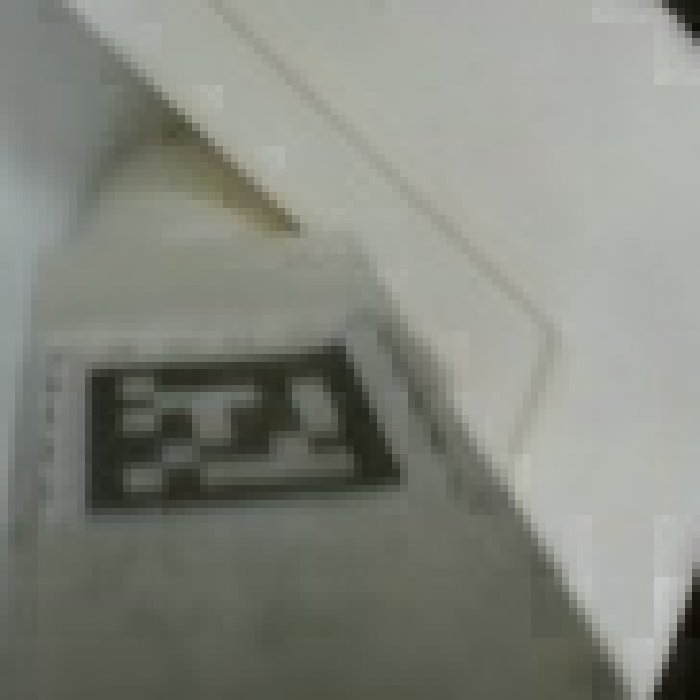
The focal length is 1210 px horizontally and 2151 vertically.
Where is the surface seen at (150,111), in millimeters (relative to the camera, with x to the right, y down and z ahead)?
(-23, -16, 139)

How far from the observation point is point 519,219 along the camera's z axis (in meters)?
0.123

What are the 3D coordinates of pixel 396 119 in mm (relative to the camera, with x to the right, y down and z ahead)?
(4, -13, 119)

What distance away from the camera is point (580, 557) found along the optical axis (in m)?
0.130

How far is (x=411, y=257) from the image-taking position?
12.2cm

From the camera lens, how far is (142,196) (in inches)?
4.99

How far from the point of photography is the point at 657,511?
0.429 feet

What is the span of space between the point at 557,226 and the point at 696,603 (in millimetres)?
54

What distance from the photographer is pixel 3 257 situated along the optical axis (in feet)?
0.454

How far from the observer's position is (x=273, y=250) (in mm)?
117

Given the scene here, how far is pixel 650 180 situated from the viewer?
0.125 metres

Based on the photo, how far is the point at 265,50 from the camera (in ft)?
0.378

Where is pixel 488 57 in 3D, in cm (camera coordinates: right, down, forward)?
(1.3, -1.6, 12.0)
